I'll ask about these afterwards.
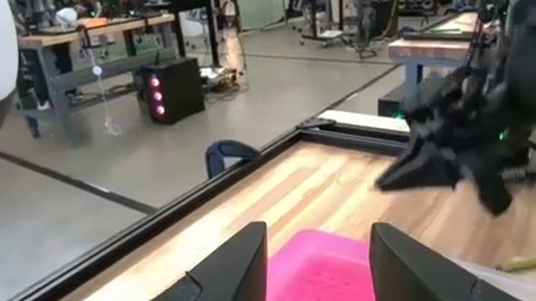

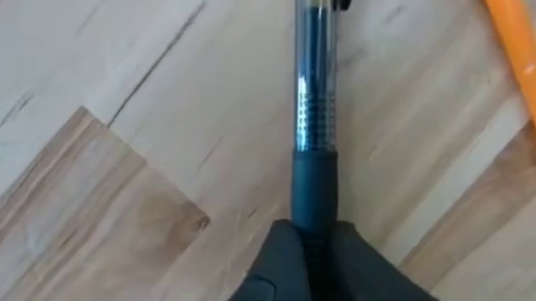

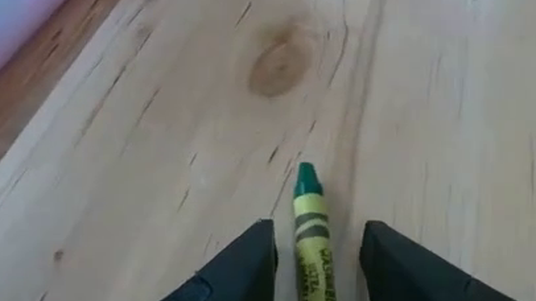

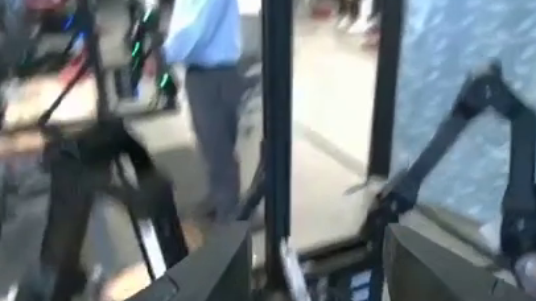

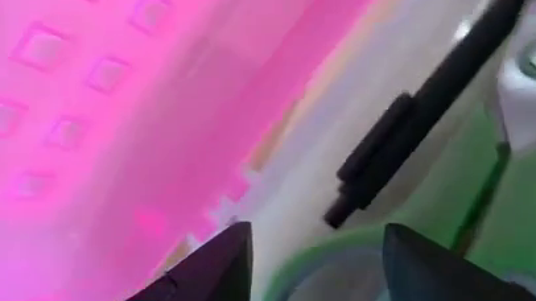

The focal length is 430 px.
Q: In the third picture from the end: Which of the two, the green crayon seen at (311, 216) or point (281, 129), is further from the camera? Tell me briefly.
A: Farther: point (281, 129)
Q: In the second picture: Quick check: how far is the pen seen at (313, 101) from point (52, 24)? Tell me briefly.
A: The distance is about 0.06 meters.
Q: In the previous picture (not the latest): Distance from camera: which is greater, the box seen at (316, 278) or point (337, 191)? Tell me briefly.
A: I'd go with point (337, 191).
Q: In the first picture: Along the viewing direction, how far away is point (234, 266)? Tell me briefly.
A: Its depth is about 0.08 meters.
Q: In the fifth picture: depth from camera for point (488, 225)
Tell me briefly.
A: It's roughly 0.10 meters from the lens.
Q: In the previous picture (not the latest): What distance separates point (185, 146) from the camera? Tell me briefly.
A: Close to 3.37 meters.
